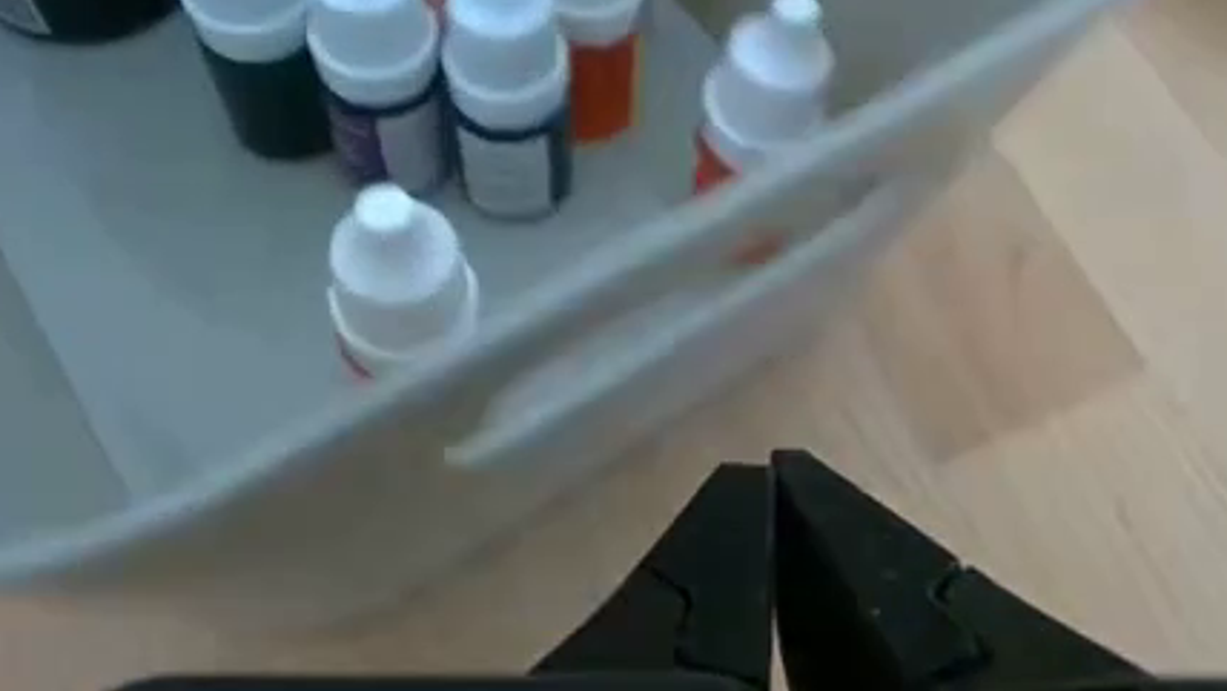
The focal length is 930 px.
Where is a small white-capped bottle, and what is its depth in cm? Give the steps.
Pixel: (371, 18)
Edges: (314, 56), (439, 42)
Apparent span = sqrt((439 - 314)^2 + (56 - 42)^2) = 126 px
Physical span ≈ 1.9 cm
Depth = focal length * physical span / apparent span = 930 * 1.9 / 126 = 14.0 cm
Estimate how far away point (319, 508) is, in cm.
9.1
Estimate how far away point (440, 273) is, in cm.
11.6
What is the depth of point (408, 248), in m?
0.113
